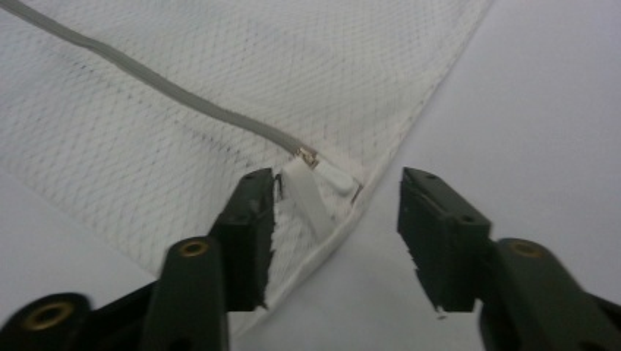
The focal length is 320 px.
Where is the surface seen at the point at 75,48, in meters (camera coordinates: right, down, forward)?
(-0.148, -0.080, 0.200)

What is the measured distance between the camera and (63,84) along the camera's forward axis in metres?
0.187

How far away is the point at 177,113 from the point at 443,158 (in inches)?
5.65

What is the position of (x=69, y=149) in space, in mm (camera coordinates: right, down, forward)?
(-128, -13, 168)

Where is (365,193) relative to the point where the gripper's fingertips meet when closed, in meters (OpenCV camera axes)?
(0.017, 0.002, 0.038)

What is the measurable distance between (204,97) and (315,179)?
82 millimetres

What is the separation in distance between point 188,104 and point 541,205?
187 millimetres

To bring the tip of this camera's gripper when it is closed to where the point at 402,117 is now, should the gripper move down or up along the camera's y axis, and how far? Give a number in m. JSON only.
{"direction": "up", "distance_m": 0.037}

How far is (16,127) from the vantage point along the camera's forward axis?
0.578 feet

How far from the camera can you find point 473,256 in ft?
0.229

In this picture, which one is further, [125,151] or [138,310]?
[125,151]

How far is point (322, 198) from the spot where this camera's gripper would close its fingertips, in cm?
3.0

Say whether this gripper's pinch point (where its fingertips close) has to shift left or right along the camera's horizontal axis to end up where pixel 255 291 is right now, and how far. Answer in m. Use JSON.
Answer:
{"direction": "left", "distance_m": 0.022}

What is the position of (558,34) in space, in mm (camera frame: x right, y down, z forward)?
(156, -89, 198)

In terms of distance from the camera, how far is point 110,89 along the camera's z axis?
18.4cm

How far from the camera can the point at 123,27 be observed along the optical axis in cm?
20.8

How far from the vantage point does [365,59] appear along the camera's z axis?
18.6 cm

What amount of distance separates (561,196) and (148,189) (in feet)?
0.656

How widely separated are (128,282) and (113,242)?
0.022m

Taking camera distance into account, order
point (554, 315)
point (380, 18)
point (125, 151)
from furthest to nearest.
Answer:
point (380, 18) → point (125, 151) → point (554, 315)

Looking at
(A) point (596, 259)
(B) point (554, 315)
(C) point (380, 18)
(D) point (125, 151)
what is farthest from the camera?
(C) point (380, 18)

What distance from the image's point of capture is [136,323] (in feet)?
0.203

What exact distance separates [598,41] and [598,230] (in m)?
0.126

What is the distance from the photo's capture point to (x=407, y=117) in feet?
0.553

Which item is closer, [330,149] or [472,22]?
[330,149]

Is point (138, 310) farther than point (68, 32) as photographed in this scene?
No

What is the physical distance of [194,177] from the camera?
157 mm
